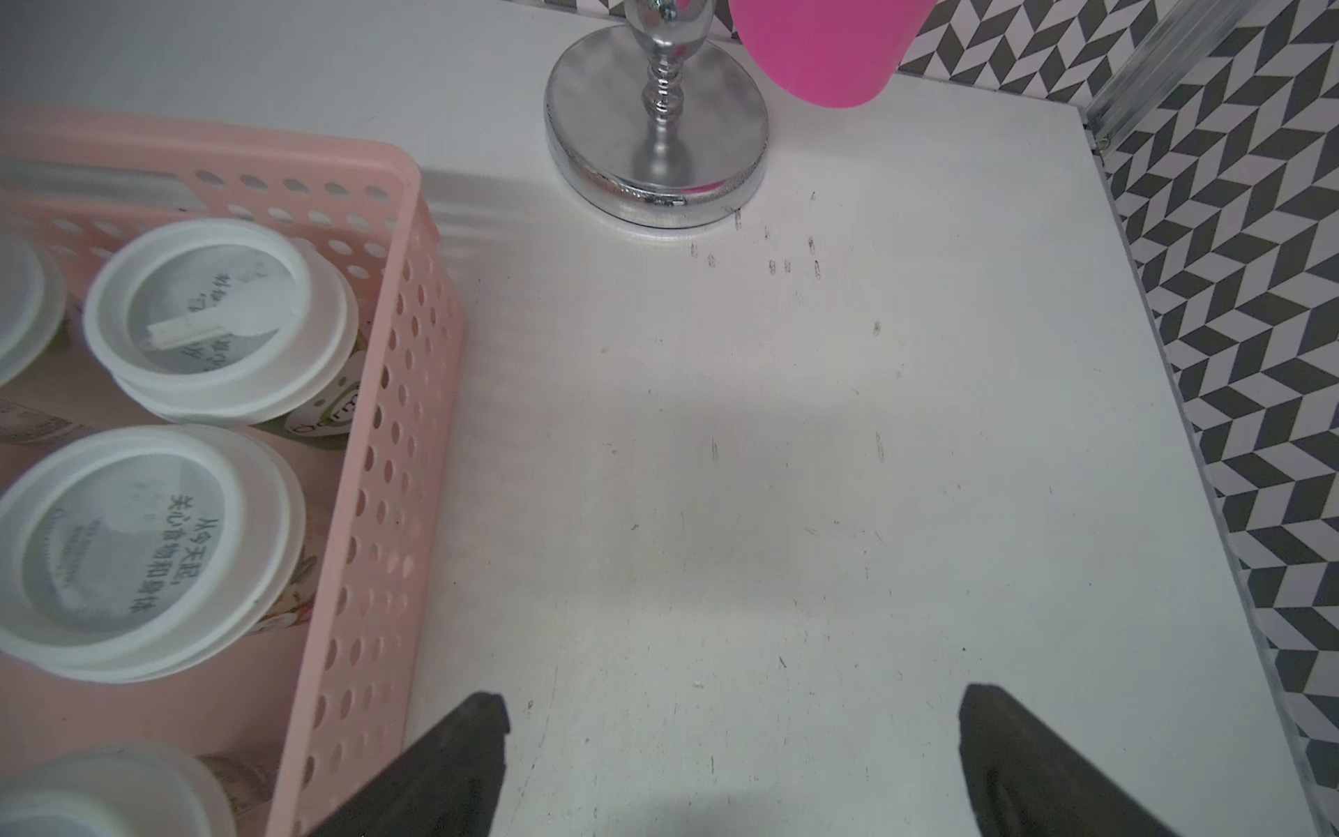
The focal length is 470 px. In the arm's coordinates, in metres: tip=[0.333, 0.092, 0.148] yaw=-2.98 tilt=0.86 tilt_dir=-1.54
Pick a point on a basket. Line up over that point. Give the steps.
Basket: at (328, 190)
Spot straight below the gripper: (667, 667)
Offset right in the picture: about -0.150 m
Offset up in the picture: about 0.167 m
Picture right, in the arm's axes = (cos(yaw), sin(yaw)) = (cos(-2.98), sin(-2.98)) = (-0.987, -0.161)
Picture up, in the arm's axes = (-sin(yaw), cos(yaw)) = (0.161, -0.987)
Move = offset right * picture right + offset up * picture up = -0.150 * (-0.987, -0.161) + 0.167 * (0.161, -0.987) = (0.175, -0.141) m
New position = tip + move = (0.333, 0.092) + (0.175, -0.141) = (0.508, -0.049) m
Length of the move = sqrt(0.175^2 + (-0.141)^2) = 0.225 m
Lined up to begin with (within 0.02 m)? 0.225 >= 0.02, so no
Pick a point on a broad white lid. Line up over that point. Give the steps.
Broad white lid: at (230, 379)
Spot straight below the gripper: (667, 667)
Offset right in the picture: about -0.154 m
Offset up in the picture: about 0.084 m
Picture right, in the arm's axes = (cos(yaw), sin(yaw)) = (cos(-2.98), sin(-2.98)) = (-0.987, -0.161)
Picture up, in the arm's axes = (-sin(yaw), cos(yaw)) = (0.161, -0.987)
Move = offset right * picture right + offset up * picture up = -0.154 * (-0.987, -0.161) + 0.084 * (0.161, -0.987) = (0.166, -0.058) m
New position = tip + move = (0.333, 0.092) + (0.166, -0.058) = (0.499, 0.034) m
Length of the move = sqrt(0.166^2 + (-0.058)^2) = 0.176 m
Lined up to begin with (within 0.02 m)? 0.176 >= 0.02, so no
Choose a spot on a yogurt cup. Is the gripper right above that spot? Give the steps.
Yogurt cup: at (155, 527)
Spot straight below the gripper: (667, 667)
Offset right in the picture: about -0.170 m
Offset up in the picture: about 0.041 m
Picture right, in the arm's axes = (cos(yaw), sin(yaw)) = (cos(-2.98), sin(-2.98)) = (-0.987, -0.161)
Picture up, in the arm's axes = (-sin(yaw), cos(yaw)) = (0.161, -0.987)
Move = offset right * picture right + offset up * picture up = -0.170 * (-0.987, -0.161) + 0.041 * (0.161, -0.987) = (0.174, -0.013) m
New position = tip + move = (0.333, 0.092) + (0.174, -0.013) = (0.507, 0.079) m
Length of the move = sqrt(0.174^2 + (-0.013)^2) = 0.174 m
Lined up (within 0.02 m)? 0.174 >= 0.02, so no
